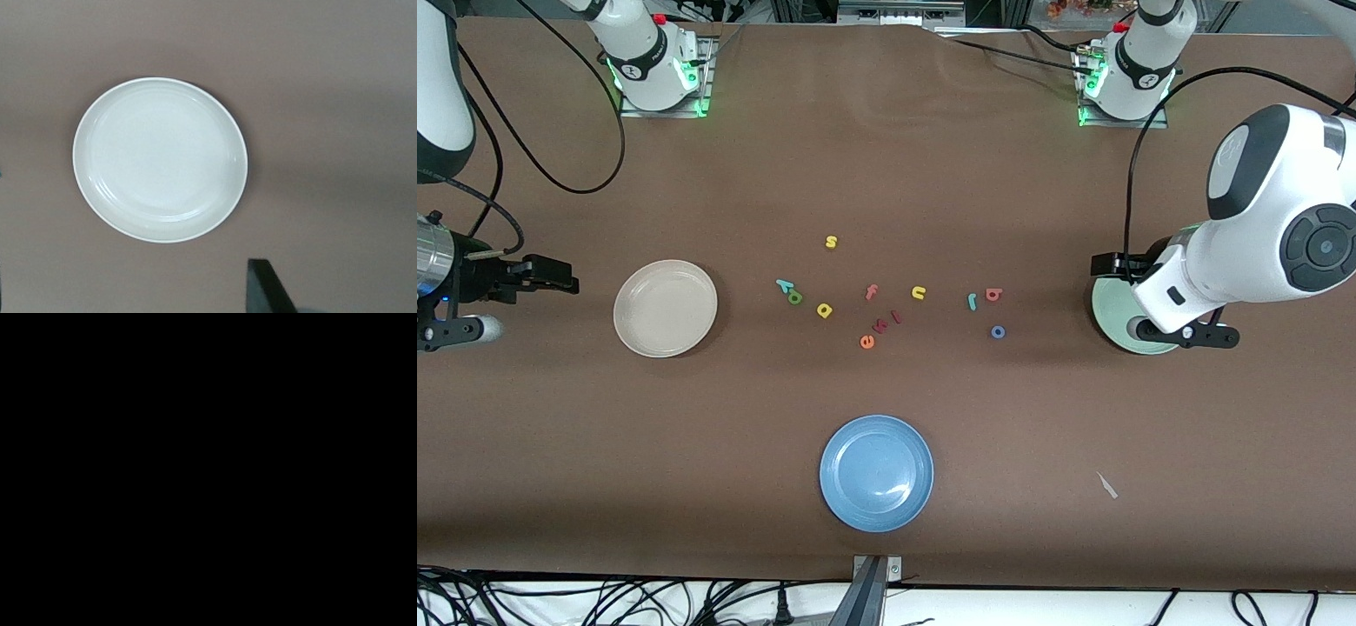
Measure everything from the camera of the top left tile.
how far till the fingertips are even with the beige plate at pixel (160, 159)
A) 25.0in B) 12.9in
B
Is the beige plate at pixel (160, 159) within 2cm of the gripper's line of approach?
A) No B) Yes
A
